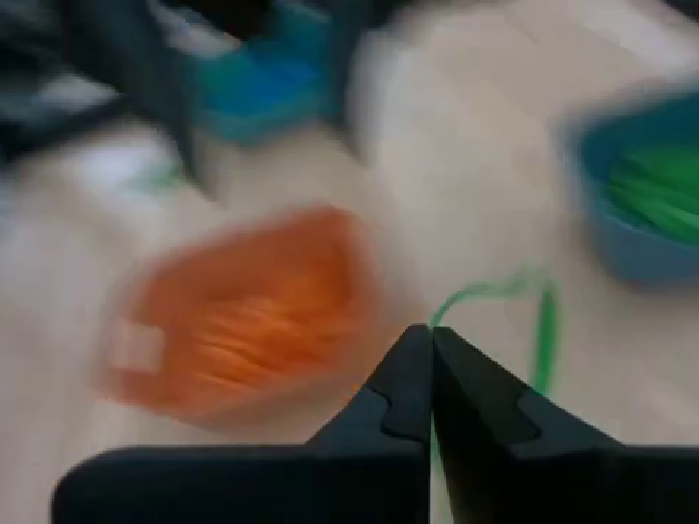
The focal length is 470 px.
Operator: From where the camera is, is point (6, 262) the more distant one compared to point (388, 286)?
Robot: Yes
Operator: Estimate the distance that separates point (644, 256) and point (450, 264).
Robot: ~11.6 centimetres
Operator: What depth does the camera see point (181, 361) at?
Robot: ~31.9 centimetres
